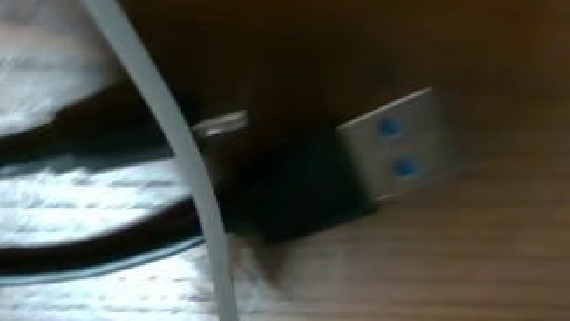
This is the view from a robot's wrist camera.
Input: Looking at this photo, what's the depth of the USB plug at (312, 187)? Answer in millimetres.
Output: 88 mm.
Input: Along its longest axis, how long is the USB plug at (312, 187)? Answer in millimetres.
Output: 38 mm.
Input: will need to grip the USB plug at (312, 187), how wide is it
Answer in millimetres.
Output: 14 mm.
